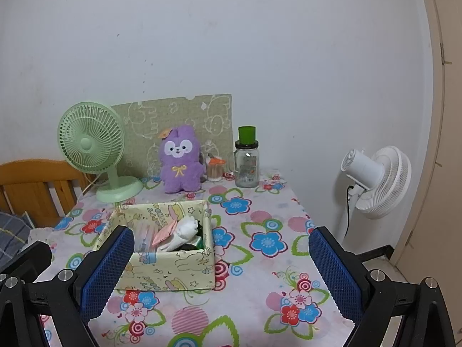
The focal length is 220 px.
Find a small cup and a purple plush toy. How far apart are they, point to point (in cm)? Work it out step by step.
Small cup: pixel (214, 168), depth ≈ 72.2 cm
Purple plush toy: pixel (180, 163), depth ≈ 67.0 cm
Gap across the image ≈ 10.4 cm
Depth gap = 72.2 - 67.0 = 5.2 cm
Total distance = √(gap across the image² + depth gap²) = √(10.4² + 5.2²) = 11.6 cm
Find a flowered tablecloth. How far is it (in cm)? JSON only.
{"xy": [258, 297], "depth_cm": 31.5}
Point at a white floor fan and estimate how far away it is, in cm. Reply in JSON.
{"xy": [378, 181], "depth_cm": 64.1}
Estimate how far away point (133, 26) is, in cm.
60.7
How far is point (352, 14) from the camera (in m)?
0.60
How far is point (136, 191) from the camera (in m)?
0.69
